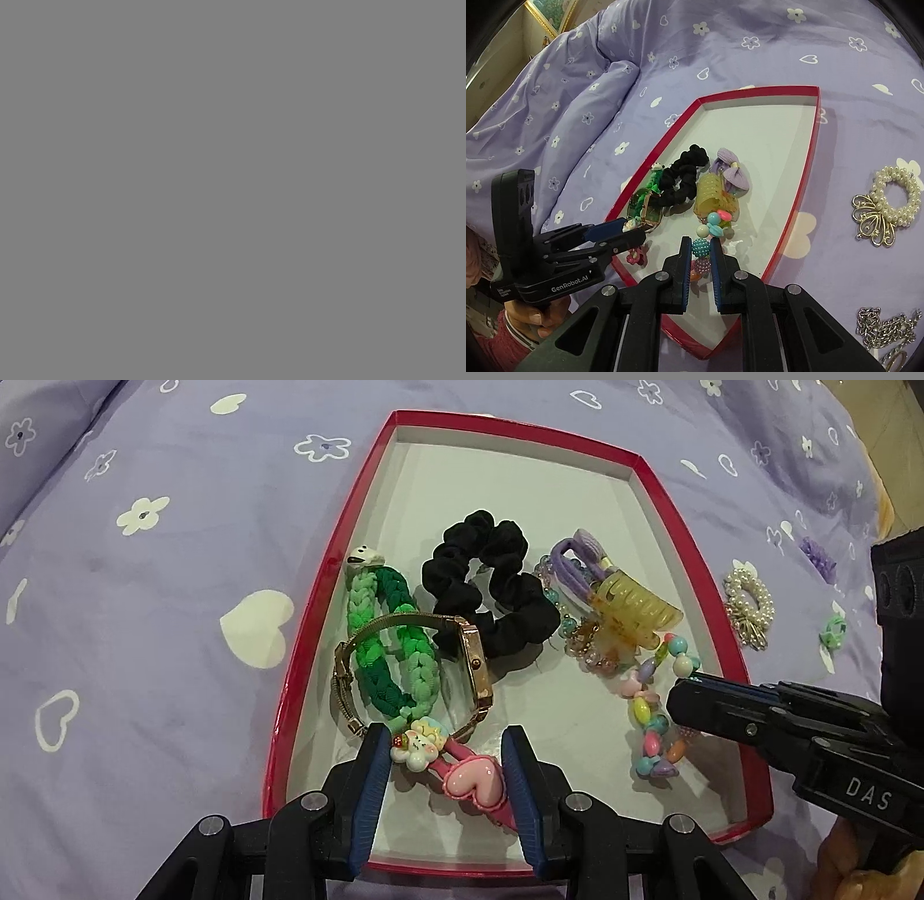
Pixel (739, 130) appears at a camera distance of 217 mm.
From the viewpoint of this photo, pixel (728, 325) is 102 mm away.
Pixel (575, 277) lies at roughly 95 mm from the camera.
